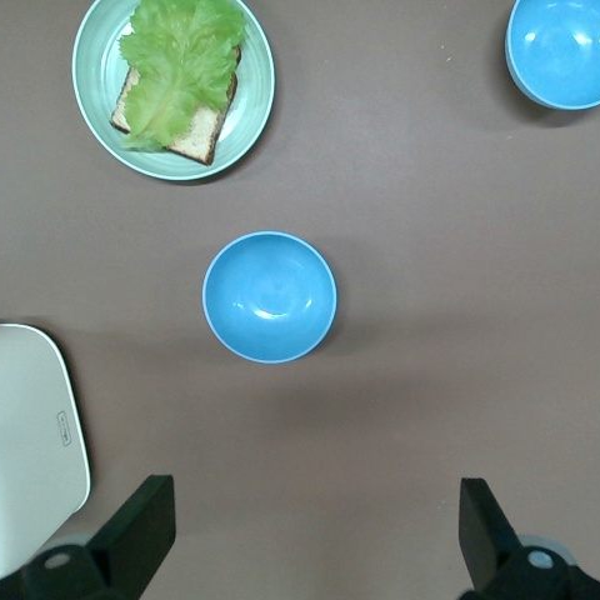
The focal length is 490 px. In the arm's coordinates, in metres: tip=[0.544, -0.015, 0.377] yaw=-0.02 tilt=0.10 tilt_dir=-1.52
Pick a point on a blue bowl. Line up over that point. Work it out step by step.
Blue bowl: pixel (269, 296)
Where the gripper would land: (337, 305)
Error right in the image: about -0.074 m
Error up in the image: about 0.004 m
Image right, in the arm's axes = (cos(yaw), sin(yaw)) = (cos(-0.02), sin(-0.02)) = (1.000, -0.020)
Image up, in the arm's axes = (-sin(yaw), cos(yaw)) = (0.020, 1.000)
Move = error right * image right + error up * image up = -0.074 * (1.000, -0.020) + 0.004 * (0.020, 1.000) = (-0.074, 0.005) m
Goal = tip + move = (0.544, -0.015) + (-0.074, 0.005) = (0.470, -0.010) m
Distance to move = sqrt((-0.074)^2 + 0.005^2) = 0.074 m
Lined up already (within 0.02 m)? 0.074 >= 0.02, so no
